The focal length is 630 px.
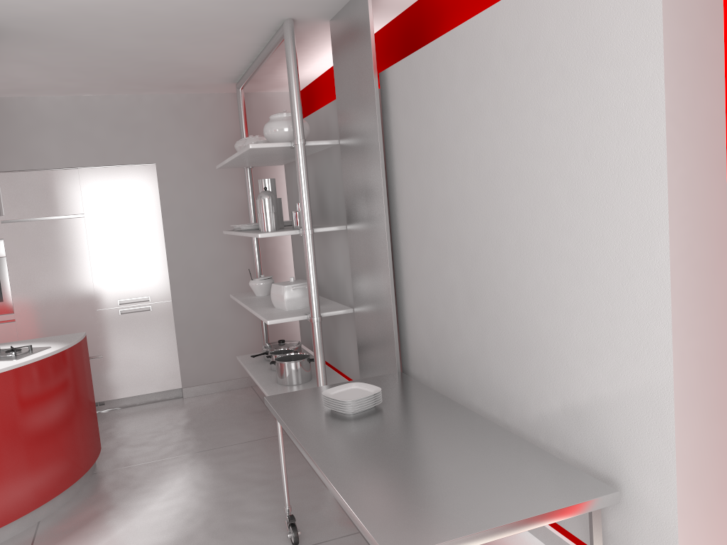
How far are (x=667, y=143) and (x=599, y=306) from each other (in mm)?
517

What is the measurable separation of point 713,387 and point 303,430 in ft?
4.81

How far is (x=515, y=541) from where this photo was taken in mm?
2821

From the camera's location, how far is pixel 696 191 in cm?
161

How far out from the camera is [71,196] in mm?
5076

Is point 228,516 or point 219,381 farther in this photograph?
point 219,381

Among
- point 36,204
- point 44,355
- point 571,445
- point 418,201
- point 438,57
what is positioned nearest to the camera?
point 571,445

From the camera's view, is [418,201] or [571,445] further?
[418,201]

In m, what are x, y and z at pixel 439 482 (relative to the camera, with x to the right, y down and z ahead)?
(0.23, 0.65, 1.94)

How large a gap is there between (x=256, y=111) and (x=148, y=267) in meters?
1.65

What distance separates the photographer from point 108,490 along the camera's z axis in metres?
3.71

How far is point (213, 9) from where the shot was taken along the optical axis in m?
3.22

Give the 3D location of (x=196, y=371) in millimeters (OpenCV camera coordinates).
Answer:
(-1467, 869, 5524)

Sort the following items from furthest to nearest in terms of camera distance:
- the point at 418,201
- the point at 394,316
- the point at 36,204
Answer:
the point at 36,204, the point at 394,316, the point at 418,201

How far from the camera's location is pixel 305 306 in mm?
4032

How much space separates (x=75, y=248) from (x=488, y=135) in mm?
3978

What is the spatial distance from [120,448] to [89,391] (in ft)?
2.14

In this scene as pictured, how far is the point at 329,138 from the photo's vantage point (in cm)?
404

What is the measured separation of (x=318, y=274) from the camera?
4.67 meters

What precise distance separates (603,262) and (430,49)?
51.0 inches

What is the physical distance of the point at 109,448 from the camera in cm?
441

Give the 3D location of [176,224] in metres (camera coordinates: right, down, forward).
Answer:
(-1.60, -0.41, 5.37)

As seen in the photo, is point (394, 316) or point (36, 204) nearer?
point (394, 316)
